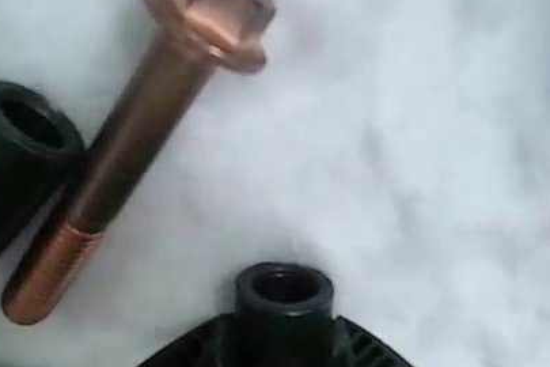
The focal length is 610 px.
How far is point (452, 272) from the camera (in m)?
0.123
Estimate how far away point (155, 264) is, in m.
0.124
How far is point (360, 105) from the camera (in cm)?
10.8
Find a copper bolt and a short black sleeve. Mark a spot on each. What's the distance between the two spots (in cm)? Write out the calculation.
Copper bolt: at (148, 127), depth ≈ 10.2 cm
Short black sleeve: at (280, 358), depth ≈ 11.7 cm
Gap across the image ≈ 4.7 cm
Depth gap = 11.7 − 10.2 = 1.5 cm
Distance = √(gap across the image² + depth gap²) = √(4.7² + 1.5²) = 4.9 cm
